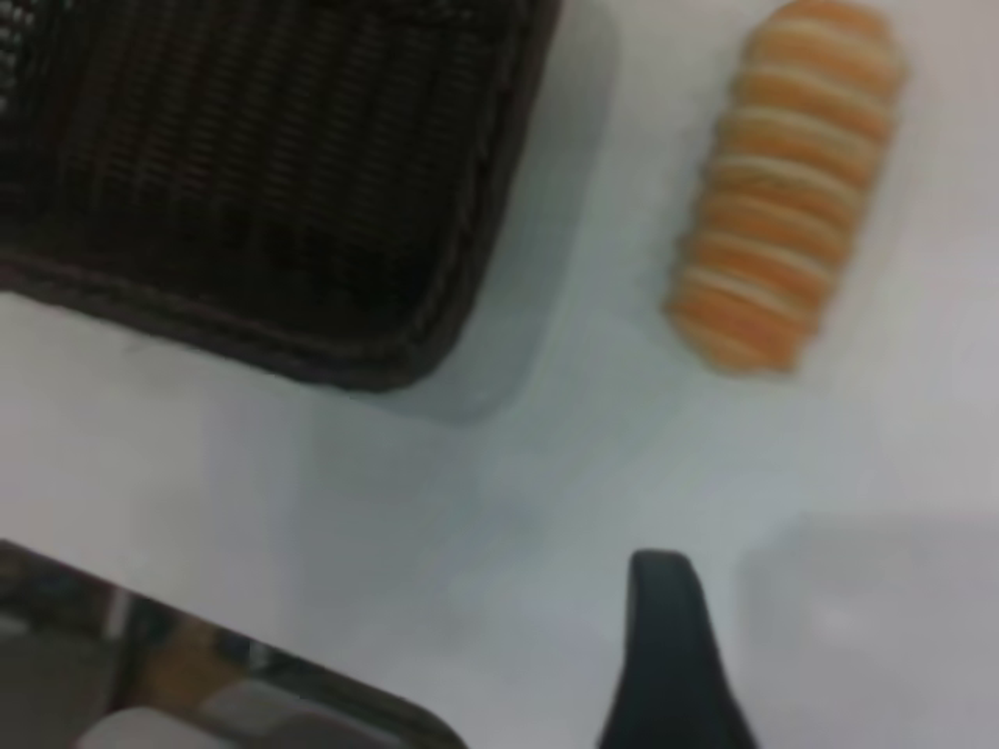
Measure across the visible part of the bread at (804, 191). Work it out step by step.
Real size ≈ 5.9 cm
Edges: (708, 158), (863, 212)
Size in the image = √((863 − 708)² + (212 − 158)²) = 164 px
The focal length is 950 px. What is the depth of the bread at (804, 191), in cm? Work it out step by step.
Depth = focal length × real size / size in the image = 950 × 5.9 / 164 = 34.2 cm
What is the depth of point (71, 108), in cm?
45.5
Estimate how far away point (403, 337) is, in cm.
31.8
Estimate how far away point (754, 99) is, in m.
0.35
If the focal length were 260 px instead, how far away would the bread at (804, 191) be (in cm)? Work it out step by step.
Depth = focal length × real size / size in the image = 260 × 5.9 / 164 = 9.4 cm
